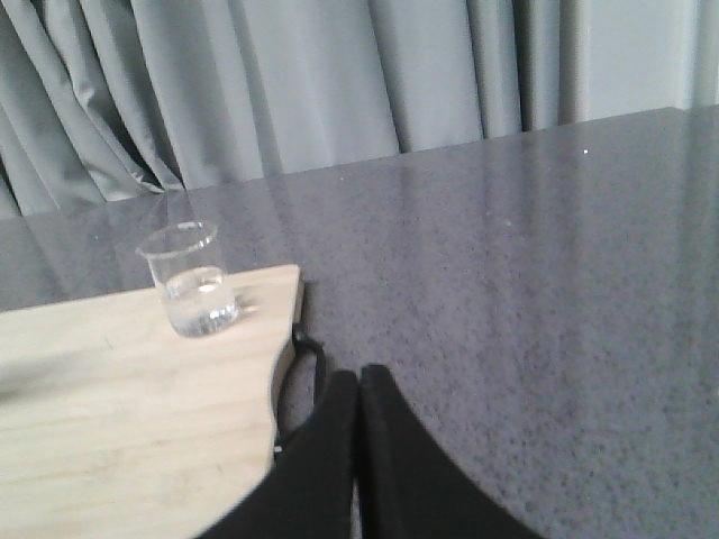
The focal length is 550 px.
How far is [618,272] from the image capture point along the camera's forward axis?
0.376 meters

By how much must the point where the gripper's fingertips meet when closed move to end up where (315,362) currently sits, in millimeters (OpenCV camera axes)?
(-31, 33, 223)

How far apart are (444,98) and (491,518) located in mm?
688

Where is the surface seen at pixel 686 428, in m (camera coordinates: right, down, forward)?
(0.145, 0.076, 0.249)

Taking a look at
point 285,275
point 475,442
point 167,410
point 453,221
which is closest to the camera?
point 475,442

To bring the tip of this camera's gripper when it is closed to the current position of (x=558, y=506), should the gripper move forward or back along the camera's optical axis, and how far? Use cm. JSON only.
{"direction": "forward", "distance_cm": 10.7}

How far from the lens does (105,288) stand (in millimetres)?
499

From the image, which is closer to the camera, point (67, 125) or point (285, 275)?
point (285, 275)

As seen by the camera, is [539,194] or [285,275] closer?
[285,275]

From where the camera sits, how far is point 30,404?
1.048 ft

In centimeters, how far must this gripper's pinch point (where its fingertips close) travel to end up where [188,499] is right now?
15.6

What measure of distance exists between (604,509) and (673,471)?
0.036 m

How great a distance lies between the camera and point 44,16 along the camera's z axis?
638 millimetres

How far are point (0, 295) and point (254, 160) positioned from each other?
34.3 centimetres

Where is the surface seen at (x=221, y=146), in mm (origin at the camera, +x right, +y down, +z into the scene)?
(-190, -150, 741)

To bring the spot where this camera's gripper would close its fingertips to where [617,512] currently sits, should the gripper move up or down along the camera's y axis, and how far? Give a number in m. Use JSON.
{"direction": "down", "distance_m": 0.068}

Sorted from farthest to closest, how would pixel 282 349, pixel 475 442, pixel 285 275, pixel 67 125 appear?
pixel 67 125 > pixel 285 275 > pixel 282 349 > pixel 475 442

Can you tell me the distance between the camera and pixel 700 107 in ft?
2.258

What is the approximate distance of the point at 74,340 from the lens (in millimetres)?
381

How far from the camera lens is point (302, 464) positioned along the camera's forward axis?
0.078 m

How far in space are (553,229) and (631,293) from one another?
11.1 centimetres

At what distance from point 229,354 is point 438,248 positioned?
0.202 m

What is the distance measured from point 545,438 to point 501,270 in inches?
6.59

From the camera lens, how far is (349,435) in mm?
86

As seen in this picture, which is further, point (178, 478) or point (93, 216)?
point (93, 216)

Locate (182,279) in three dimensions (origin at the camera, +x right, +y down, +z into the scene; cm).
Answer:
(-11.1, 1.3, 33.9)

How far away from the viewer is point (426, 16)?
667 mm
